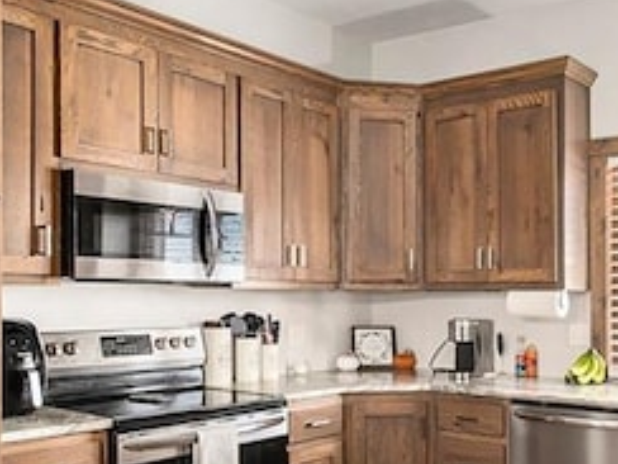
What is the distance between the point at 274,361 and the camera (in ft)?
13.0

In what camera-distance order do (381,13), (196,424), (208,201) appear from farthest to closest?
(381,13)
(208,201)
(196,424)

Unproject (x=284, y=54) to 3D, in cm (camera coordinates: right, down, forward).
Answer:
(-9, -96, 435)

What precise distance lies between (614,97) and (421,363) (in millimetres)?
1835

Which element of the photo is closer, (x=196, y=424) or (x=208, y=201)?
(x=196, y=424)

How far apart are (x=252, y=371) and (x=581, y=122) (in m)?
2.06

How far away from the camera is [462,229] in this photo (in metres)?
3.93

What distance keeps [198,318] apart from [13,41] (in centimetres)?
145

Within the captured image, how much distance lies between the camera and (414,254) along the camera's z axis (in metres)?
4.08

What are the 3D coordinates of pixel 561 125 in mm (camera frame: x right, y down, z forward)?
(1233, -520, 3587)

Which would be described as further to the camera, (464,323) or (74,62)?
(464,323)

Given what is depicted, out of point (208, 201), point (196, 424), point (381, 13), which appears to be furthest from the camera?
point (381, 13)

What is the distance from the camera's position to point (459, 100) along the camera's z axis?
157 inches

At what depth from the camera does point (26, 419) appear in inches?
112

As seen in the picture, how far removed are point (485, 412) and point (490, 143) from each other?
1365mm

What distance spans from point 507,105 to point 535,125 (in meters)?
0.19

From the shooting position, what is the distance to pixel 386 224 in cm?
412

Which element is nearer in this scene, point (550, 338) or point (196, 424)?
point (196, 424)

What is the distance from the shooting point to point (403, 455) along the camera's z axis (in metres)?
3.64

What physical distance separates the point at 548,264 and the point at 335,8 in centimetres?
185

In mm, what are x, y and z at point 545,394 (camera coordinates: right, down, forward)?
(1068, 731, 3260)

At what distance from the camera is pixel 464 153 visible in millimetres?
3950

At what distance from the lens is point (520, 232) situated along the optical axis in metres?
3.69
